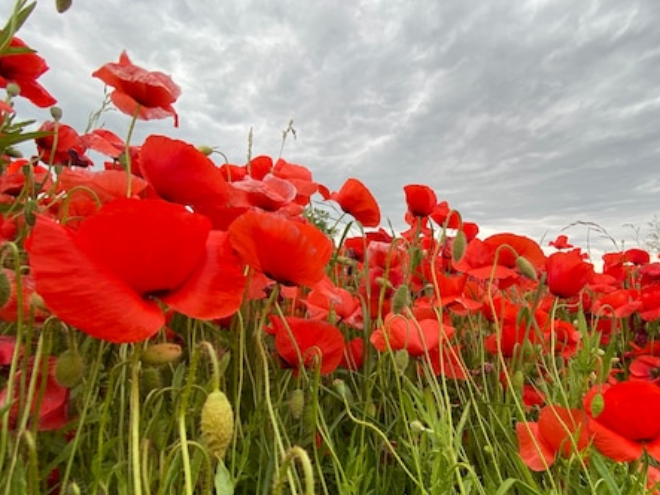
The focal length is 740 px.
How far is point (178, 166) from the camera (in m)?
0.337
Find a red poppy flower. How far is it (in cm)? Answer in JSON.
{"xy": [134, 269], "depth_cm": 25.4}
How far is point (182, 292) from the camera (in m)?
0.268
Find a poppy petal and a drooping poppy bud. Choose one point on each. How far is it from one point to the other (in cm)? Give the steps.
Poppy petal: pixel (87, 288), depth ≈ 24.0 cm
Drooping poppy bud: pixel (216, 424), depth ≈ 24.5 cm
Gap across the image ≈ 6.0 cm
Depth gap = 24.5 − 24.0 = 0.5 cm
Distance = √(gap across the image² + depth gap²) = √(6.0² + 0.5²) = 6.0 cm
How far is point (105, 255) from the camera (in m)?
0.249
